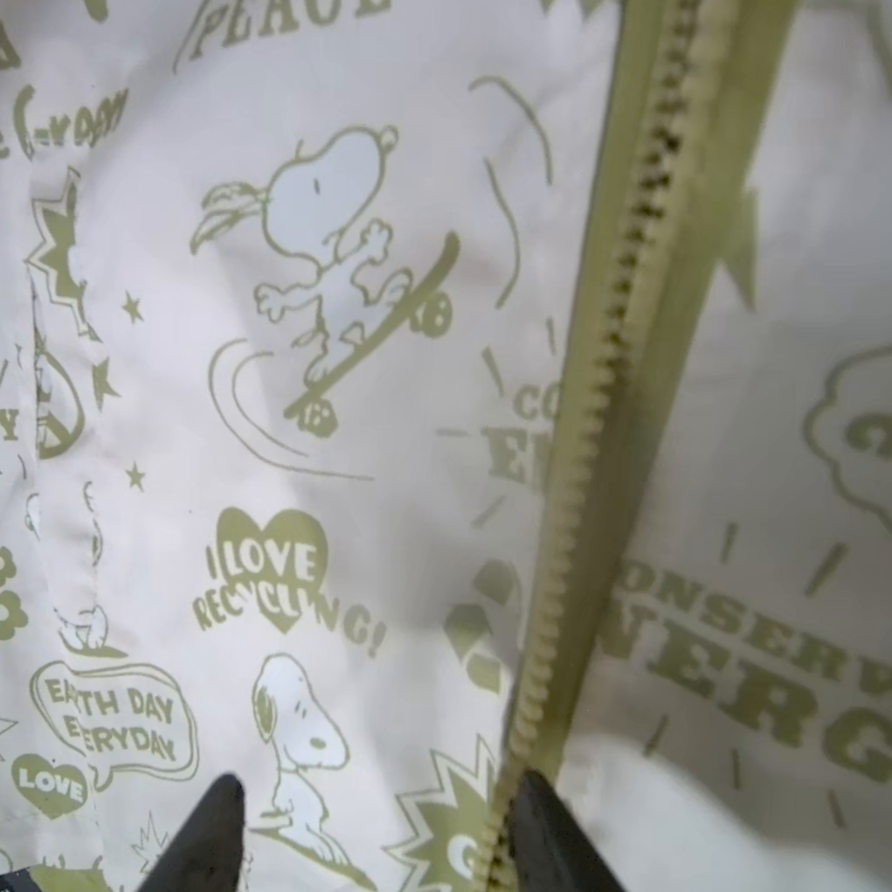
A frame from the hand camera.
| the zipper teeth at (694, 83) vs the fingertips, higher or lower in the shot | Higher. |
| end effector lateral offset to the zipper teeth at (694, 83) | Right 4 cm. |
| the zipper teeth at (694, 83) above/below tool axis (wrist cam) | Up 10 cm. |
